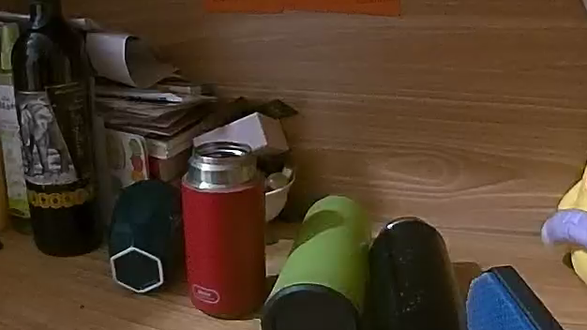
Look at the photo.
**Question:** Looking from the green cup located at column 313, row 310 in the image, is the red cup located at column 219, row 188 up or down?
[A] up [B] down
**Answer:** A

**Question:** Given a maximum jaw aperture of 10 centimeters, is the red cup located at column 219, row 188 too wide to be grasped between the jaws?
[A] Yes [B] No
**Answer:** B

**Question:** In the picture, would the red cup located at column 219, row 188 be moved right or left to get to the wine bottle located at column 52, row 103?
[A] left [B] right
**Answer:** A

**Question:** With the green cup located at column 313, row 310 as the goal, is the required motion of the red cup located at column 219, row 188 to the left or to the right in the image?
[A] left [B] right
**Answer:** B

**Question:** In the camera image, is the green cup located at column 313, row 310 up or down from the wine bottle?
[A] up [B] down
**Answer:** B

